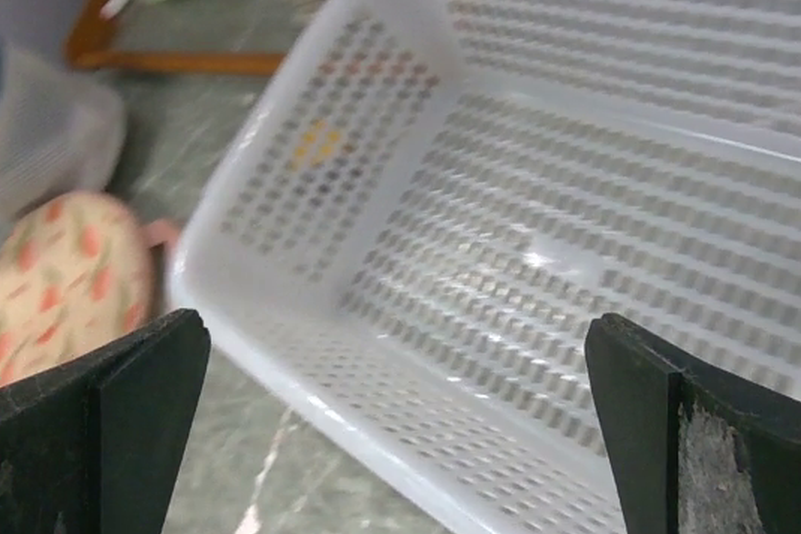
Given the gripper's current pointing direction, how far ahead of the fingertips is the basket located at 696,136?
19.7 cm.
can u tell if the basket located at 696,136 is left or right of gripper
Right.
